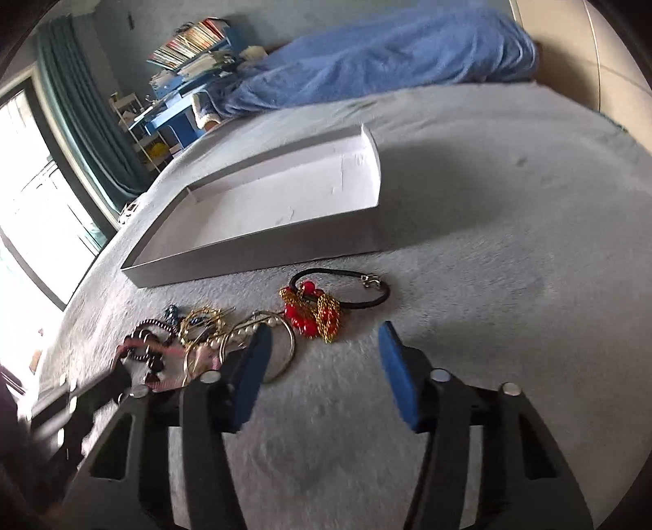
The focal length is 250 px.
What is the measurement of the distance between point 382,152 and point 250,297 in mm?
236

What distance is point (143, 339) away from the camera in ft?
0.575

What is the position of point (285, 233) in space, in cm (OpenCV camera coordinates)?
(-2.5, -2.2, 16.3)

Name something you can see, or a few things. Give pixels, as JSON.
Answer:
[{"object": "black cord", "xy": [346, 285]}, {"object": "red-and-gold bracelet", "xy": [311, 313]}]

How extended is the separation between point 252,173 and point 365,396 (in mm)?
316

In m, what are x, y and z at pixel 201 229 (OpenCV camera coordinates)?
(-0.154, -0.048, 0.289)

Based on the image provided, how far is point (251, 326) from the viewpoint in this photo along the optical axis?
0.158m

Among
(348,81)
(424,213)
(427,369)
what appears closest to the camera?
(427,369)

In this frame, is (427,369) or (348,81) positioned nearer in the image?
(427,369)

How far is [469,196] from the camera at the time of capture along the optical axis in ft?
0.595

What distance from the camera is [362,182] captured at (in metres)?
0.237

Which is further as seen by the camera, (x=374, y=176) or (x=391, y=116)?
(x=391, y=116)

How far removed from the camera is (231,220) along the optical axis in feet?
0.899

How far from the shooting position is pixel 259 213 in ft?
0.858

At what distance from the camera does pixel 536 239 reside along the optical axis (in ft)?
0.425

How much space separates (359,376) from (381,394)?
0.015m

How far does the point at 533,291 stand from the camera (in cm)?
10.9

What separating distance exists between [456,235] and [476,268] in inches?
1.30
